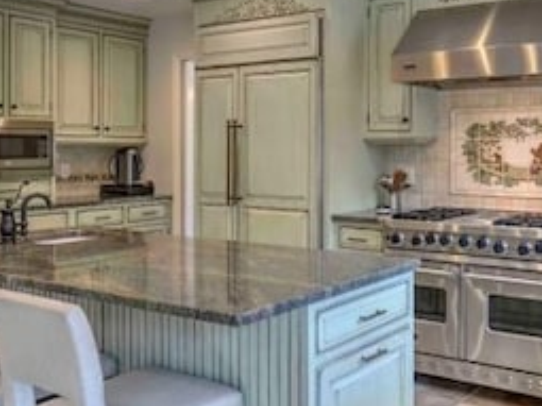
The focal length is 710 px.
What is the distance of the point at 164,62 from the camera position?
6265 millimetres

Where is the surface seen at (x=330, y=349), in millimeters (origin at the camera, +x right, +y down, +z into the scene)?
(181, 432, 2072)

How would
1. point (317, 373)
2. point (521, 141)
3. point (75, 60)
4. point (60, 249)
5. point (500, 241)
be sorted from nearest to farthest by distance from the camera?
point (317, 373) < point (60, 249) < point (500, 241) < point (521, 141) < point (75, 60)

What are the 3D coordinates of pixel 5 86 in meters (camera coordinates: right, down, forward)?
(-1.78, -0.80, 5.29)

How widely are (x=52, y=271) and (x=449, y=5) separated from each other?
279 cm

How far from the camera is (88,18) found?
5.94 meters

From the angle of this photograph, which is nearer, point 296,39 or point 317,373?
point 317,373

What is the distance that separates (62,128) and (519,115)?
3506 mm

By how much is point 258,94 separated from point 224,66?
363 millimetres

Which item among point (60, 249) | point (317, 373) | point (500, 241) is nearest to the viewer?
point (317, 373)

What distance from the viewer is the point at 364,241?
166 inches

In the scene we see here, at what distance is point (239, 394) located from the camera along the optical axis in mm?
2140

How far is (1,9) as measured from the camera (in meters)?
5.28

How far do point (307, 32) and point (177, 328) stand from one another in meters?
2.53

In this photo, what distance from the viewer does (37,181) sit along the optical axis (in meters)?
5.56

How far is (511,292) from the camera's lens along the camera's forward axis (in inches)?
138

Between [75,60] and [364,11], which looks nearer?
[364,11]

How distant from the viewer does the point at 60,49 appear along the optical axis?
5.78 m

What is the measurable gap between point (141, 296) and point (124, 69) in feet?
14.8

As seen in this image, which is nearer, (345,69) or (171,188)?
(345,69)

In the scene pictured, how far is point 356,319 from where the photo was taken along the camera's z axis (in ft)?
7.13

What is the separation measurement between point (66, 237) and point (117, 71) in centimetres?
308

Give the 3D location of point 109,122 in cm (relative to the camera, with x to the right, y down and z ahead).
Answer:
(-128, -66, 615)
